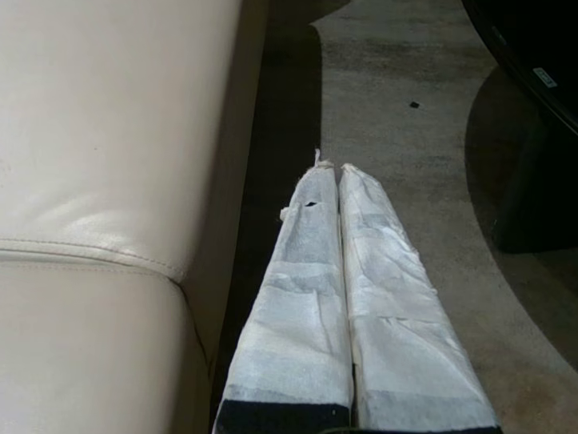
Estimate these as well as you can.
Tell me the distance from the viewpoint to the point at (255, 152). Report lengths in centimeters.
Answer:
~94.8 centimetres
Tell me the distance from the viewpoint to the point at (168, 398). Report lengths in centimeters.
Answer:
~30.1 centimetres
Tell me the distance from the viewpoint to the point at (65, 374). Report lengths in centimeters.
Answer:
~29.4 centimetres
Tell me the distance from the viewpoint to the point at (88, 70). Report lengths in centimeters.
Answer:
~43.4 centimetres
